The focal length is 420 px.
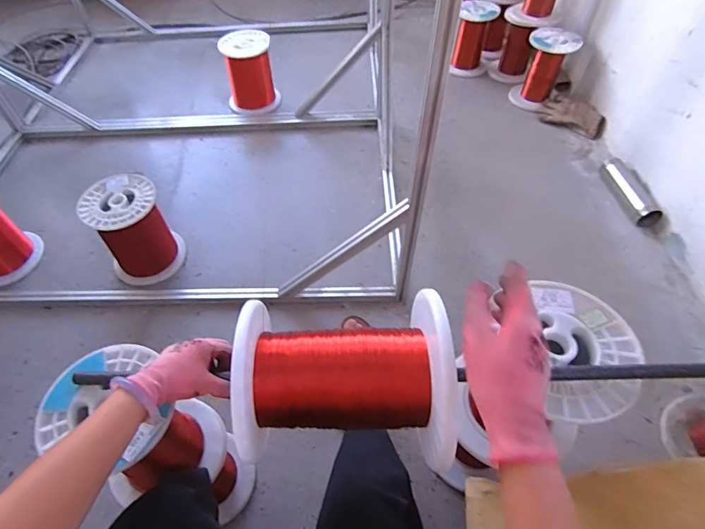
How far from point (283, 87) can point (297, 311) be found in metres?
1.215

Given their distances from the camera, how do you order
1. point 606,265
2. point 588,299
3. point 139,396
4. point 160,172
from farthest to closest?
point 160,172 > point 606,265 > point 588,299 > point 139,396

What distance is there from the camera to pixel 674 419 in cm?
91.0

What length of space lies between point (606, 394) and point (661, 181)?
0.998 meters

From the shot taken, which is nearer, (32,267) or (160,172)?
(32,267)

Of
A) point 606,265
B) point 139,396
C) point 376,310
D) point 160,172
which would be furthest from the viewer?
point 160,172

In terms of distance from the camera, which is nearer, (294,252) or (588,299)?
(588,299)

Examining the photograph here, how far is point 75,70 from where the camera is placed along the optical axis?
1.801m

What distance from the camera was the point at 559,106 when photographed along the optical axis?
158.0cm

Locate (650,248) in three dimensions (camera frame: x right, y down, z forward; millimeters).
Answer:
(795, -37, 1203)

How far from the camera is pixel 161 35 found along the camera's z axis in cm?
210.1

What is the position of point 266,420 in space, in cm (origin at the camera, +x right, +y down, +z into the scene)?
(-10.5, 18.7, 48.3)

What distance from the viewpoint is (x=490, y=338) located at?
0.359 m

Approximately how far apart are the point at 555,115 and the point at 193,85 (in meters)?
1.422

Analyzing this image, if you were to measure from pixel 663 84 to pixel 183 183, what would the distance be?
1.464m

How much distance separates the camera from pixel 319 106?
5.164ft

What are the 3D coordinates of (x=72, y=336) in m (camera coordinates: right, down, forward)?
(-0.748, 0.193, 1.042)

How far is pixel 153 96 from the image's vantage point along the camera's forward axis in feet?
5.572

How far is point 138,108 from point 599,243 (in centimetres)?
171.4

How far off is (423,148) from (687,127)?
0.868m

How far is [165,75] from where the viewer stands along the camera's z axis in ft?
5.922

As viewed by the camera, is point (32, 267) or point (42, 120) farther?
point (42, 120)

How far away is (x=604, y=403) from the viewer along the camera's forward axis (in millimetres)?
511
